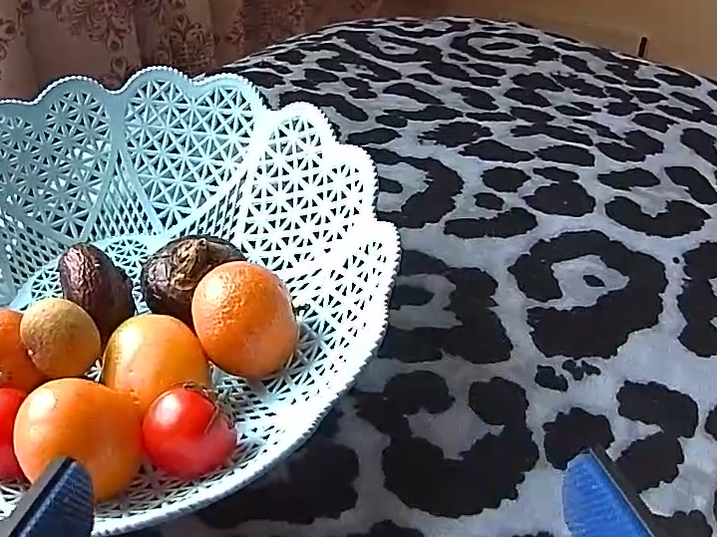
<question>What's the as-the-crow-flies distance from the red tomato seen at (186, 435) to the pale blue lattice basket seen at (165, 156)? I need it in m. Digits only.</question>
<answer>0.160</answer>
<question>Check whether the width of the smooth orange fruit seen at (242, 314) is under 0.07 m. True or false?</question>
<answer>True</answer>
